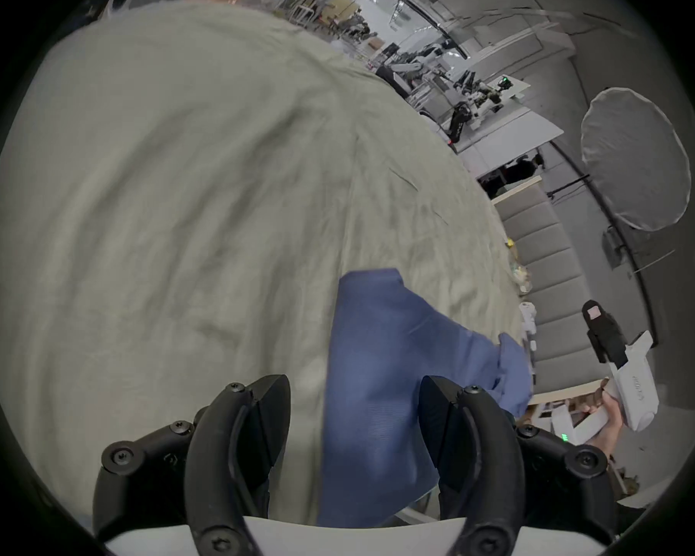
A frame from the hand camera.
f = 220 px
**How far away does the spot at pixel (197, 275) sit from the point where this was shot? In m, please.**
0.089

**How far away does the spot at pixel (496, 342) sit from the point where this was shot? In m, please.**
0.349

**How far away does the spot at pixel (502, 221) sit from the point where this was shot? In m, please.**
1.055

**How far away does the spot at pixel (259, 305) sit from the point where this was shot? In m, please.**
0.106

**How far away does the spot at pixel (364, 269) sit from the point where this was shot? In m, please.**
0.160

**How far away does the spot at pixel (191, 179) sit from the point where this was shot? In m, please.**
0.098

